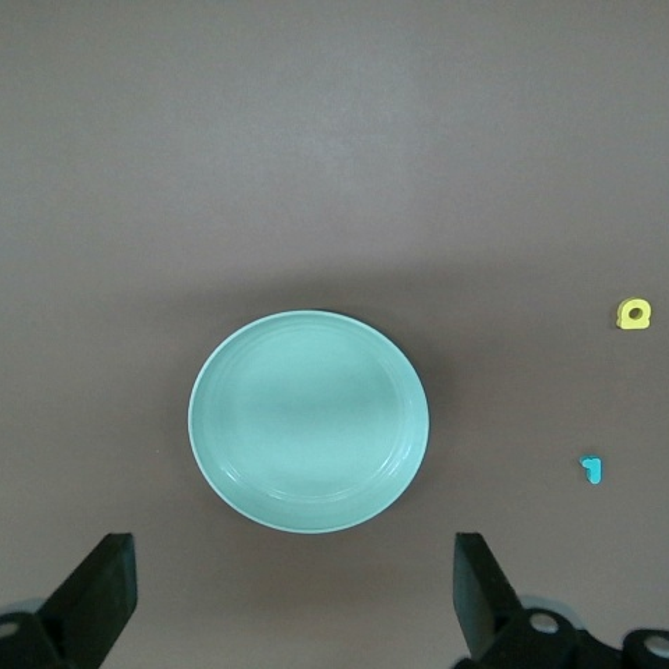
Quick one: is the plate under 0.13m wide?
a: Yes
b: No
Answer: b
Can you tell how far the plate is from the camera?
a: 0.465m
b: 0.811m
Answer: a
